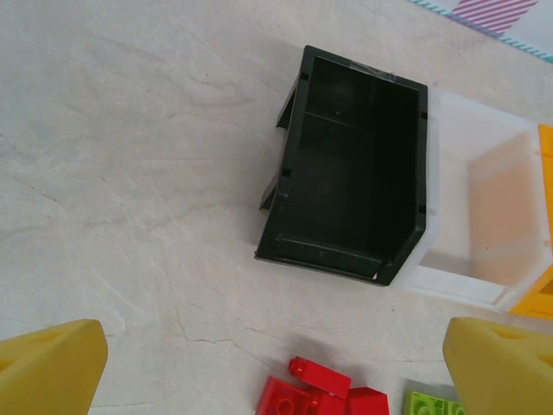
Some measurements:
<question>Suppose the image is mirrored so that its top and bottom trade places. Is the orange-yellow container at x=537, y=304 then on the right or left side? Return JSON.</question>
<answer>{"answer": "right"}</answer>
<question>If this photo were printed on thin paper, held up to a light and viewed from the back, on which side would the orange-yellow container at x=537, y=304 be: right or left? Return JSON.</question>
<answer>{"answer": "left"}</answer>
